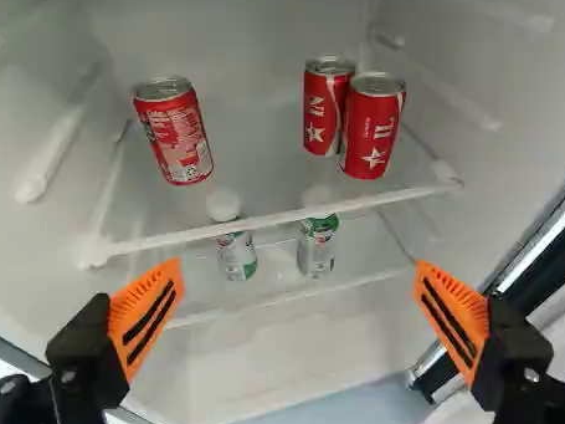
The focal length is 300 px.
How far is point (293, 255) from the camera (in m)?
0.462
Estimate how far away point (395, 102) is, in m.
0.277
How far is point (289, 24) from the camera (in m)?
0.426
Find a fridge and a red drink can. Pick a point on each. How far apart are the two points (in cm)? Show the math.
Fridge: at (524, 14), depth ≈ 22.9 cm
Red drink can: at (328, 73), depth ≈ 30.5 cm
Gap in the image plane ≈ 14.9 cm
Depth gap = 30.5 - 22.9 = 7.6 cm
Total distance = √(gap in the image plane² + depth gap²) = √(14.9² + 7.6²) = 16.7 cm
